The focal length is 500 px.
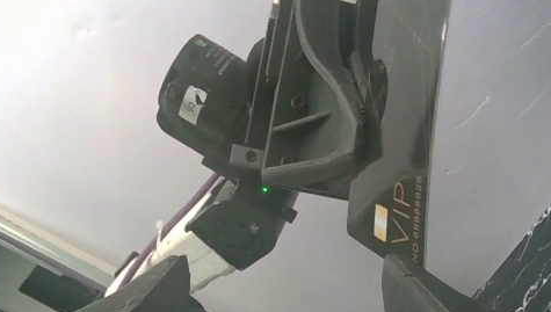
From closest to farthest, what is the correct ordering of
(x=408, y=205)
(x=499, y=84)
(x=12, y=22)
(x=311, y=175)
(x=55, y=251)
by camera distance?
(x=408, y=205) → (x=311, y=175) → (x=499, y=84) → (x=12, y=22) → (x=55, y=251)

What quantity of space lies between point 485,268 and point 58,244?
72.6 cm

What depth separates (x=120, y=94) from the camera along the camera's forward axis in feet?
2.593

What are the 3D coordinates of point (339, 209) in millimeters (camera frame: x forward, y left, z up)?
(787, -101, -85)

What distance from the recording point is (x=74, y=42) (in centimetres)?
78.0

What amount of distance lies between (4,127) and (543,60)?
83.0cm

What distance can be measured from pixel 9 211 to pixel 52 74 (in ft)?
0.906

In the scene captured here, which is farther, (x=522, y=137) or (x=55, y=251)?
(x=55, y=251)

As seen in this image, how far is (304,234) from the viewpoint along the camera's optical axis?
0.814 metres

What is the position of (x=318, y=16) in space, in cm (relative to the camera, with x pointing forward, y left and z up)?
(24.5, -2.1, 6.6)

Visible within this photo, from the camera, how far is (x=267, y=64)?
0.261 m

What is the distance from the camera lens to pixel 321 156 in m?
0.210

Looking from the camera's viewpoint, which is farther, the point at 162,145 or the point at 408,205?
the point at 162,145

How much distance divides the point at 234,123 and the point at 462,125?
1.583 ft

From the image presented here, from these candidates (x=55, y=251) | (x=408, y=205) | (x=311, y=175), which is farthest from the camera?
(x=55, y=251)

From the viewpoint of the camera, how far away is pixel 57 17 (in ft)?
2.538

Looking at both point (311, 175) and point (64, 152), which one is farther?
point (64, 152)

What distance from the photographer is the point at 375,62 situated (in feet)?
0.745

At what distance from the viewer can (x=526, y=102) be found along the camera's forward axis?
683 mm

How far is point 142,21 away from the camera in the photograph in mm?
749

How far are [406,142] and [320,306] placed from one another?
29.36 inches

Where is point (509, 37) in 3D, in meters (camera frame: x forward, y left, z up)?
(0.665, -0.309, 0.155)

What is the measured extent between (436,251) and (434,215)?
0.206 feet
